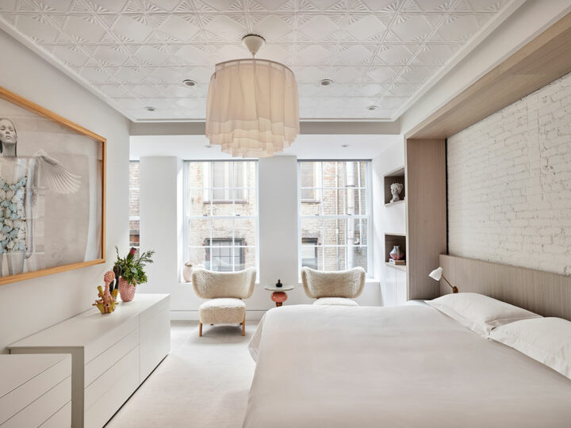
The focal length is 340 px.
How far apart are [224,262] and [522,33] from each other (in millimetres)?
4691

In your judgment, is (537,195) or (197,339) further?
(197,339)

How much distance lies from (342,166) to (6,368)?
494 cm

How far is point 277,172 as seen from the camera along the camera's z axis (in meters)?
5.30

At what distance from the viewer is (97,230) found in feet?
10.4

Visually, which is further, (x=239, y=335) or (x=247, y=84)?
(x=239, y=335)

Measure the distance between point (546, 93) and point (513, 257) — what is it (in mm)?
1234

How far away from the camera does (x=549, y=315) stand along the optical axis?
2243mm

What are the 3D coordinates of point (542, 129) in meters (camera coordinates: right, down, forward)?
(1.79, -0.59, 2.36)

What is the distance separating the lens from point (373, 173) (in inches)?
220

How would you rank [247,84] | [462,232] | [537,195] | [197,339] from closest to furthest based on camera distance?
[247,84]
[537,195]
[462,232]
[197,339]

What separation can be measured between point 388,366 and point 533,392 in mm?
635

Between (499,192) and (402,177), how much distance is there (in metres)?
2.15

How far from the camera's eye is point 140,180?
17.3ft

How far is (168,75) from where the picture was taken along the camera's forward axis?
2.84 metres

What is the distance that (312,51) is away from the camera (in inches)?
96.6

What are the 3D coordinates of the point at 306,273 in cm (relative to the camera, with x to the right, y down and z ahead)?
(30, 83, 483)

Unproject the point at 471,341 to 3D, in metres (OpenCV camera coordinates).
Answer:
(1.19, 0.81, 2.17)

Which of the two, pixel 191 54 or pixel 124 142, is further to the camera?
pixel 124 142

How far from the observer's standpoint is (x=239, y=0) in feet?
6.17

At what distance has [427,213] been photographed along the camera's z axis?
149 inches

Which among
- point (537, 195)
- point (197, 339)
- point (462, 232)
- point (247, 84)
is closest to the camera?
point (247, 84)

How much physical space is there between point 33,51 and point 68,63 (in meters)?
0.24
